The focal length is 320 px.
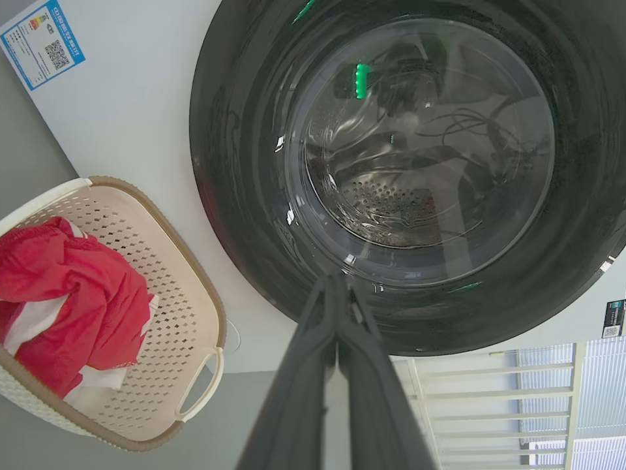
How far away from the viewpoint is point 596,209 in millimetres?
272

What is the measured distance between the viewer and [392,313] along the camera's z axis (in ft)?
1.279

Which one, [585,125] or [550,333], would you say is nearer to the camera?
[585,125]

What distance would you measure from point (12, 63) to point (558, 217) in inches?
25.31

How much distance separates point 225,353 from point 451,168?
457 mm

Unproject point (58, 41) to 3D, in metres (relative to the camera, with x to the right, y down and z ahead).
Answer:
(-0.281, -0.214, 0.357)

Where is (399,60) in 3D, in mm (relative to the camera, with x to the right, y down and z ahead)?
(86, -174, 304)

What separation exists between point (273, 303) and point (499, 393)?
1406 mm

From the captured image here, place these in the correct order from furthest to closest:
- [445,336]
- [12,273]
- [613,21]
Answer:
[445,336], [12,273], [613,21]

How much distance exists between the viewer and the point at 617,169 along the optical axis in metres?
0.248

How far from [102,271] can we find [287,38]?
274 millimetres

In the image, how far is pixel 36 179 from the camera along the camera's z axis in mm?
414

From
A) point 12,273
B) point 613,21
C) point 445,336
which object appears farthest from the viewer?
point 445,336

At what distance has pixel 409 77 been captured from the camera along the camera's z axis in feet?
1.025

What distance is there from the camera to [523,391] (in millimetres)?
1267

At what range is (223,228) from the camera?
0.381 metres

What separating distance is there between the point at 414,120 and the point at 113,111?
0.345 meters

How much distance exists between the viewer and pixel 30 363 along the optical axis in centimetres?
29.8

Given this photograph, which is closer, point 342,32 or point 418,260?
point 342,32

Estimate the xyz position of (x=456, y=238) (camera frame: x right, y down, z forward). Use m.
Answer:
(0.174, 0.005, 0.369)

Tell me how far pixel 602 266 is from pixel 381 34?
31.8cm

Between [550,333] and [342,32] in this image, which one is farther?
[550,333]

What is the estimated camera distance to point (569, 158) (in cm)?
27.2
